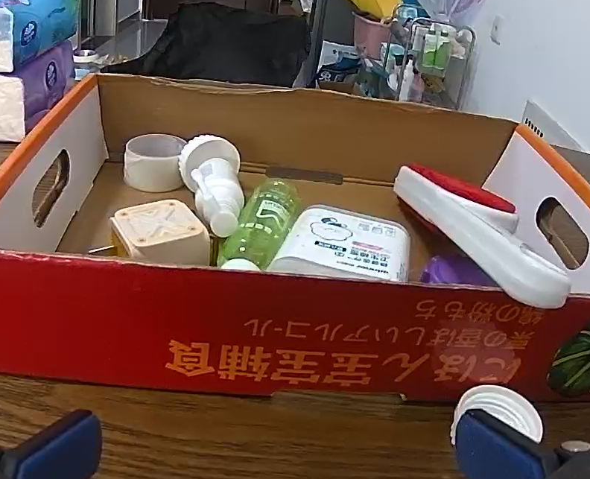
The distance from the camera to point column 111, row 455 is 0.198 metres.
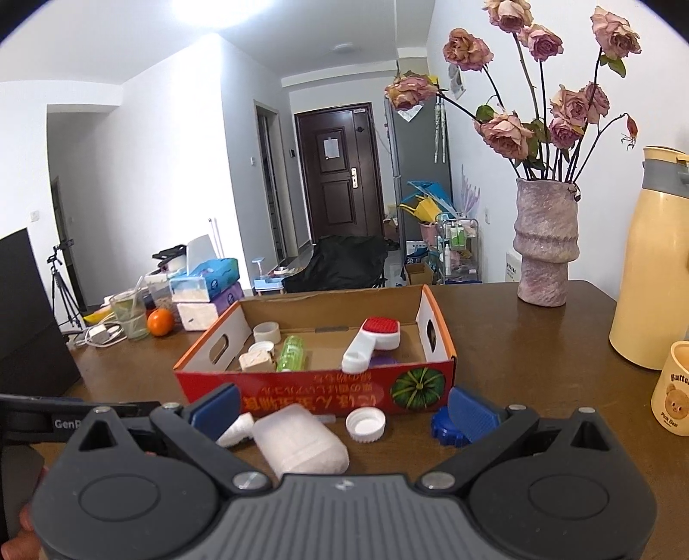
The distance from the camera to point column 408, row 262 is 2.881 metres.
